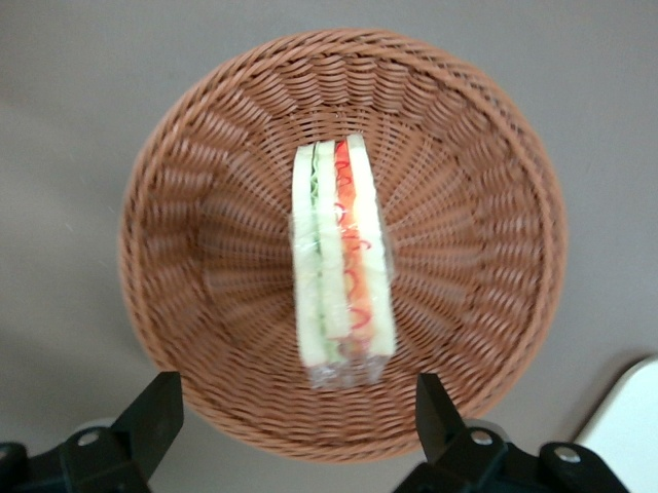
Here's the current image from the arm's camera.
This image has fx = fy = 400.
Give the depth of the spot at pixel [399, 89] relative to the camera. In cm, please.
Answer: 25.8
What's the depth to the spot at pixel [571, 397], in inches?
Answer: 13.7
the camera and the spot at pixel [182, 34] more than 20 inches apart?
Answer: No.
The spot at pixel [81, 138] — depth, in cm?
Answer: 29.0
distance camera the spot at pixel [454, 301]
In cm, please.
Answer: 31.0
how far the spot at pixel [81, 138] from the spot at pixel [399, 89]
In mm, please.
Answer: 230
